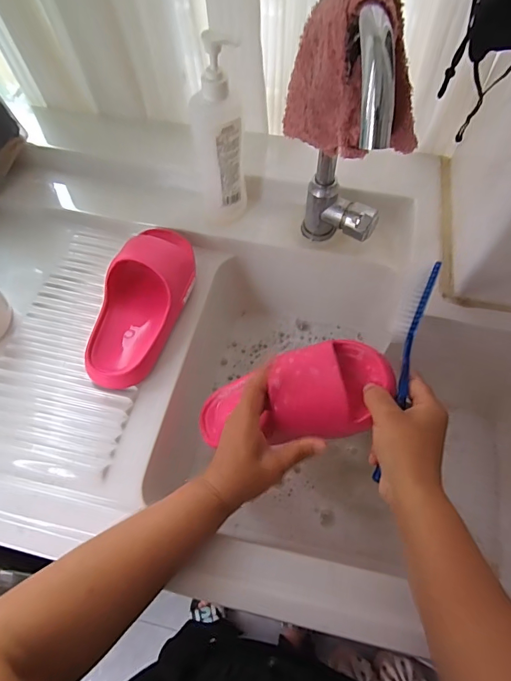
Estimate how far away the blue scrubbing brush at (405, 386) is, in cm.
41.3
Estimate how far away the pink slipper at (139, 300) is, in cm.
53.4
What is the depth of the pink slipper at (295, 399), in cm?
45.1
